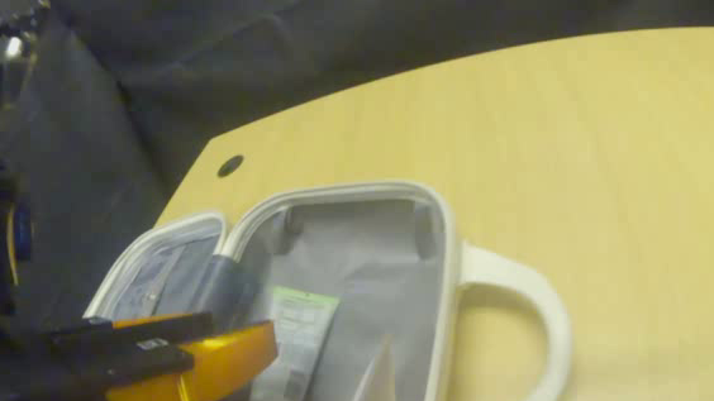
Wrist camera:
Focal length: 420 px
Q: Say how far the wooden table at [685, 230] is from the suitcase handle at [526, 357].
Options: 33.6cm | 17.2cm | 65.9cm | 129.0cm
A: 17.2cm
Q: What's the depth to the suitcase handle at [526, 357]?
Options: 45.4cm | 22.9cm | 11.5cm
A: 22.9cm
Q: From where this photo was taken, how far away is the wooden table at [685, 230]?
Options: 23.2cm | 111.2cm | 39.1cm | 65.9cm
A: 23.2cm
